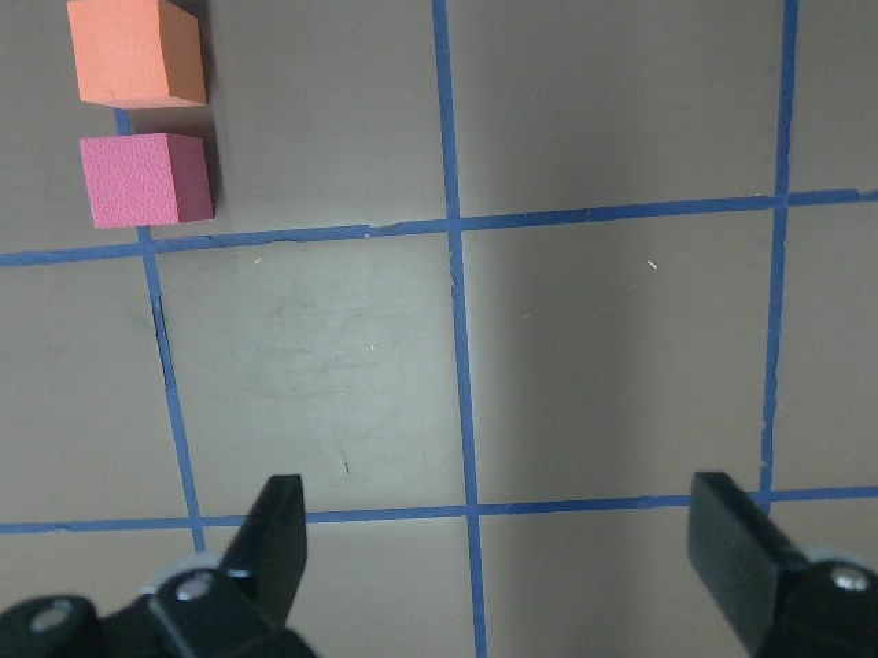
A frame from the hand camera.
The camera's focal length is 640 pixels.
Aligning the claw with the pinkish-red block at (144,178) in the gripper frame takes 22 cm to the left and 8 cm up.
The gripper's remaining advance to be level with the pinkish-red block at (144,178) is 29 cm.
